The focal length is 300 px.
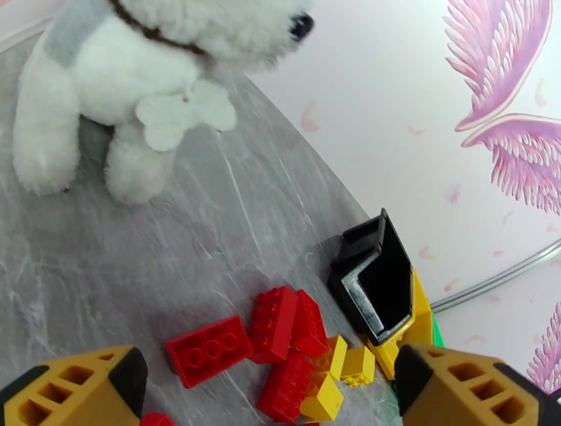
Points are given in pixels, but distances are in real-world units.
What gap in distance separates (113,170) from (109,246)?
50 millimetres

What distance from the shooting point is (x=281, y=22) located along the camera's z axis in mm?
102

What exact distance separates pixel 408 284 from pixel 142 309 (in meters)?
0.383

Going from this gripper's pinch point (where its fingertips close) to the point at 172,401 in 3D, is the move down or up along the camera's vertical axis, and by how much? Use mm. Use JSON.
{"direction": "down", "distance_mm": 69}

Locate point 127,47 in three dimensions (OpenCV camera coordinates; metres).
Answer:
(-0.066, -0.079, 0.105)

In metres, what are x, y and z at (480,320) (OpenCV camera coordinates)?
(0.684, 0.329, 0.726)

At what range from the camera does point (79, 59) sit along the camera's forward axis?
0.326 ft

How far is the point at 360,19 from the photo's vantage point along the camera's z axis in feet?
1.192

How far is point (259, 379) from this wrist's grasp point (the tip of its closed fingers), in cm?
15.4

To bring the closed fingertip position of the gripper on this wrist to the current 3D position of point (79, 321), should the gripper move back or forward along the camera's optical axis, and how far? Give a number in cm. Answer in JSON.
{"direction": "forward", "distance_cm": 4.4}

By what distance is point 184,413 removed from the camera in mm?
156

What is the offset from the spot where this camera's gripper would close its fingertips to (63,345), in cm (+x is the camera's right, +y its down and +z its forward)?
(-11.8, 2.2, 2.9)

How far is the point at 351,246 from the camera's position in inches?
16.26

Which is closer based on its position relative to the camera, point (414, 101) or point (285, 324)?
point (285, 324)

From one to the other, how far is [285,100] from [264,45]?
397 mm

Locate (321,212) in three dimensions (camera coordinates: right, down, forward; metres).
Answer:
(0.076, -0.011, 0.446)

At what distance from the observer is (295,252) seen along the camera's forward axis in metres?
0.342

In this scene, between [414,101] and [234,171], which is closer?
[234,171]

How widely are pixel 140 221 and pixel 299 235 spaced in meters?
0.214

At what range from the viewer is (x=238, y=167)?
1.068 feet

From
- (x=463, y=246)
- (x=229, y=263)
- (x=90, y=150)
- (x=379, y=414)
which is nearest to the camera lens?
(x=90, y=150)

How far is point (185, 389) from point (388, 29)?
1.716 feet

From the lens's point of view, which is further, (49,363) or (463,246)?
(463,246)

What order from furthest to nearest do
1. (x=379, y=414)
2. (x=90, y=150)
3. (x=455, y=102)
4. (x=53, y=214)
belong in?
(x=455, y=102), (x=379, y=414), (x=90, y=150), (x=53, y=214)

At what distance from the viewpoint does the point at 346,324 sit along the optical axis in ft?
1.203

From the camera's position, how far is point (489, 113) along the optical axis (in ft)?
1.391

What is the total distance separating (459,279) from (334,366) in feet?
2.487
